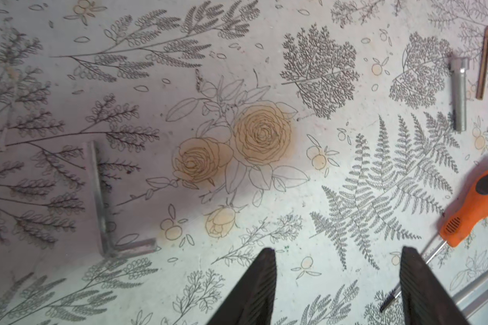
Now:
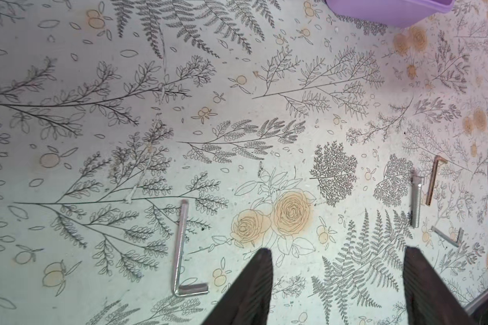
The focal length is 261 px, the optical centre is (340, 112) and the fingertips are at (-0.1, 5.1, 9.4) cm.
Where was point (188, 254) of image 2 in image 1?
[116, 205]
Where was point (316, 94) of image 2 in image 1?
out of view
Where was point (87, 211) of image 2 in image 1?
out of view
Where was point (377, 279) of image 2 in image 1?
[411, 205]
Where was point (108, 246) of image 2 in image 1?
out of view
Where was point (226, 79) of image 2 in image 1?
out of view
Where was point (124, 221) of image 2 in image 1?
[4, 176]
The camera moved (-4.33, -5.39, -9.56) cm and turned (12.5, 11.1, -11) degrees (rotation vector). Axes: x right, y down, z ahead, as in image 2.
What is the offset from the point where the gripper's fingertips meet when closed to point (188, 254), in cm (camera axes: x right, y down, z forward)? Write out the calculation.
Match in image 1: (116, 205)
Lens distortion: small
Without the rotation = (116, 205) rotated by (-12.5, -11.1, 11) degrees = (-52, 240)
Shift in x = -52 - 188 = -240 px
Pixels from centre = -52 - 340 = -392 px
Depth = (focal length * move right - pixels from centre * move ahead) / shift = (261 * (-4.33) - (-392) * (-9.56)) / (-240) = (-1130.13 - 3747.52) / (-240) = -4877.65 / (-240) = 20.3 cm
Right of the camera ≈ -11.7 cm
Down from the camera ≈ 10.3 cm
Offset = (right, down, depth) - fingertips = (-11.7, 10.3, 20.3) - (-0.1, 5.1, 9.4) = (-11.6, 5.2, 10.9) cm
Between the fingers? no
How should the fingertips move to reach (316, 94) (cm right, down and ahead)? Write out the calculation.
Match in image 1: out of view, so can't triangulate
Estimated depth ≈ 28.4 cm
Right of the camera ≈ -2.5 cm
Down from the camera ≈ -1.8 cm
Offset = (right, down, depth) - fingertips = (-2.5, -1.8, 28.4) - (-0.1, 5.1, 9.4) = (-2.4, -6.9, 19.0) cm
Between the fingers? no
